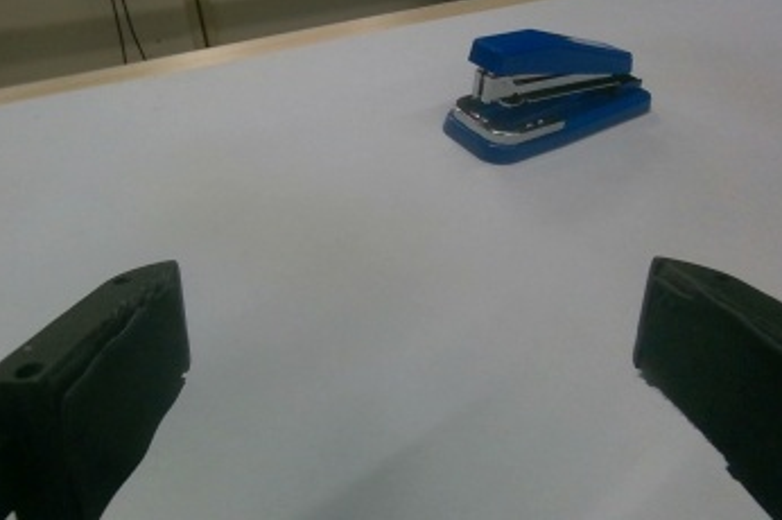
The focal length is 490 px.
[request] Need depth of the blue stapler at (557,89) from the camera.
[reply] Its depth is about 28.4 cm.
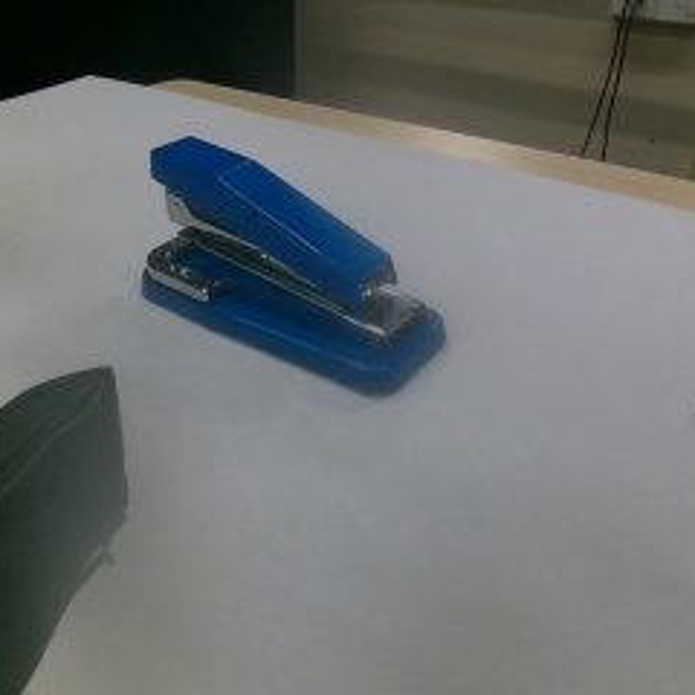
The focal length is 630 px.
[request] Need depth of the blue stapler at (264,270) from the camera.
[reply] Its depth is about 25.0 cm.
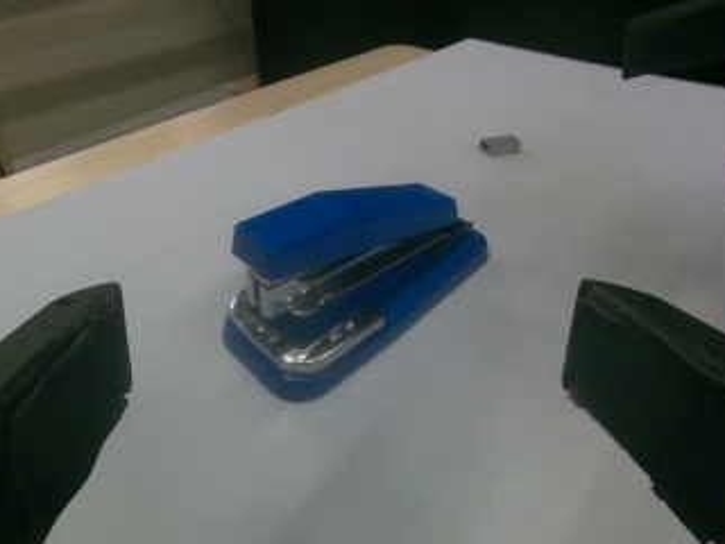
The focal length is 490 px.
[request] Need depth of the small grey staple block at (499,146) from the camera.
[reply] Its depth is about 32.8 cm.
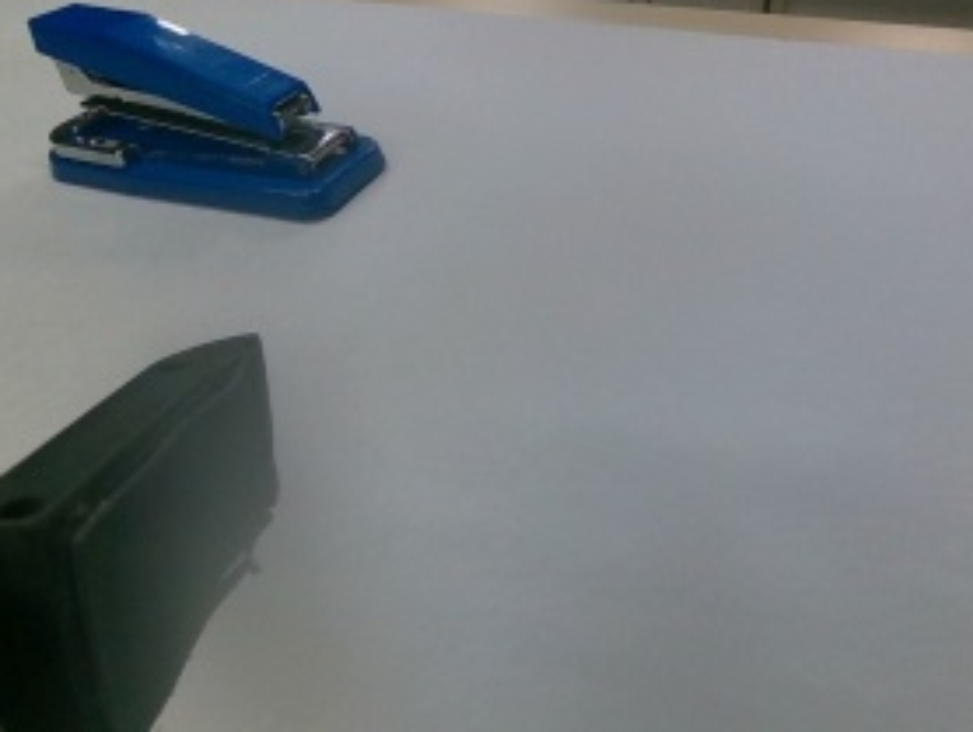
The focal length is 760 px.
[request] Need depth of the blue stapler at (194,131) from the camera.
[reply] Its depth is about 27.8 cm.
